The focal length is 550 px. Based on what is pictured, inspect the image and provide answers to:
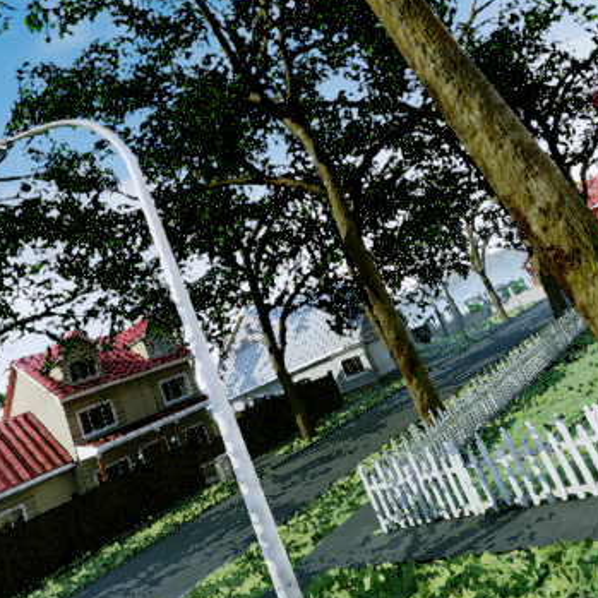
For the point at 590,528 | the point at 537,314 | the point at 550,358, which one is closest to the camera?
the point at 590,528

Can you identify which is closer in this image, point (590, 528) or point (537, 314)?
point (590, 528)

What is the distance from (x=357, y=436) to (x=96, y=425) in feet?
47.2

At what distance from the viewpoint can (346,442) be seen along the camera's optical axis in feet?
72.6

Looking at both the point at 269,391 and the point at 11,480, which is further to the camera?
the point at 269,391

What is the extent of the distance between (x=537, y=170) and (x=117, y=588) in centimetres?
1457

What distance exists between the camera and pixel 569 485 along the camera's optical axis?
341 inches

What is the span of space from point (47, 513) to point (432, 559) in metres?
18.1

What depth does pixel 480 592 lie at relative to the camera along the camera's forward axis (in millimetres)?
7058

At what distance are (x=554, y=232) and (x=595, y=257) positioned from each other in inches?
27.1

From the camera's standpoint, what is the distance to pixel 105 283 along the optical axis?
88.5 feet

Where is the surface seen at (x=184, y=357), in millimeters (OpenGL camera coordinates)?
(-6912, -3180, -33769)

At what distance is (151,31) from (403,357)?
14384 millimetres

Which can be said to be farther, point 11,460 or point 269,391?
point 269,391

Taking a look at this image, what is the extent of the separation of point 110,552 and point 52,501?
9.16 metres

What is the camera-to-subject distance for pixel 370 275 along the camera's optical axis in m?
17.9

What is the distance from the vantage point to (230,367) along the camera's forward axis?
50455 mm

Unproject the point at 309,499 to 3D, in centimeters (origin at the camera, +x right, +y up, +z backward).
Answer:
(25, -522, -1596)

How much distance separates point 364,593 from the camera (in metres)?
8.55

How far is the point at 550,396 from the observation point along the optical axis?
45.4ft

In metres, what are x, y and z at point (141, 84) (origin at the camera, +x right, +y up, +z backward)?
(-6.02, 8.20, -19.70)

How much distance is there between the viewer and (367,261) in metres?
18.0

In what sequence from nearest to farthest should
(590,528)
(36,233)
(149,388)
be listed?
1. (590,528)
2. (36,233)
3. (149,388)
